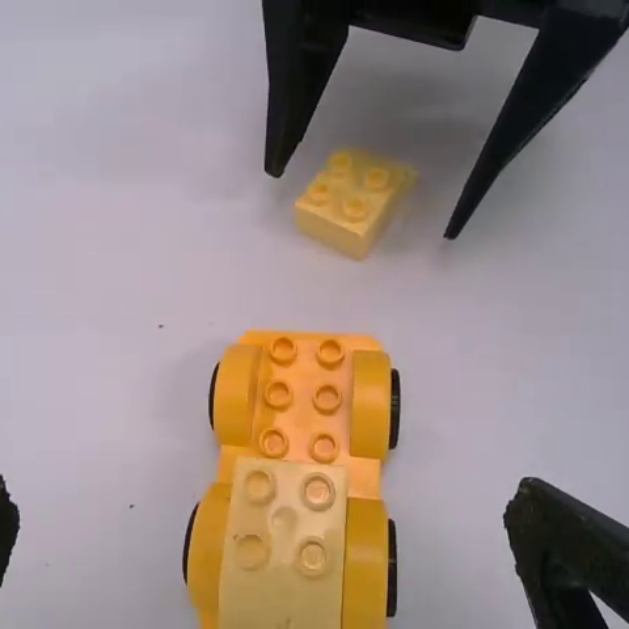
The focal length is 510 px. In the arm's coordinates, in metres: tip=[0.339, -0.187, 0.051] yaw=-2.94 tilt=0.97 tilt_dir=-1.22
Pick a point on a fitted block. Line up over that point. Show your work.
Fitted block: pixel (286, 582)
Spot straight below the gripper: (297, 530)
Gap right in the image ≈ -0.004 m
Gap up in the image ≈ -0.013 m
Image right, in the arm's axes = (cos(yaw), sin(yaw)) = (cos(-2.94), sin(-2.94)) = (-0.980, -0.200)
Image up, in the arm's axes = (-sin(yaw), cos(yaw)) = (0.200, -0.980)
Move = gap right × image right + gap up × image up = -0.004 × (-0.980, -0.200) + (-0.013) × (0.200, -0.980) = (0.001, 0.014) m
New position = tip + move = (0.339, -0.187) + (0.001, 0.014) = (0.340, -0.173) m
Length of the move = √(0.001² + 0.014²) = 0.014 m
Lined up to begin with (within 0.02 m)? 0.014 < 0.02, so yes
